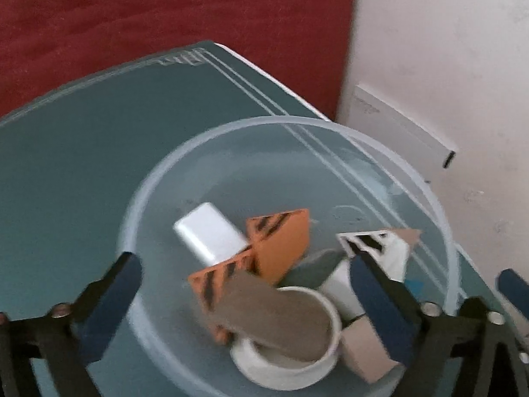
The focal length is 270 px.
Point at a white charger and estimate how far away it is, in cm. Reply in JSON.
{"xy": [206, 232], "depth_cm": 16.1}
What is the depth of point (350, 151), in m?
0.22
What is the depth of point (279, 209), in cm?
19.9
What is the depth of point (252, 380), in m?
0.12
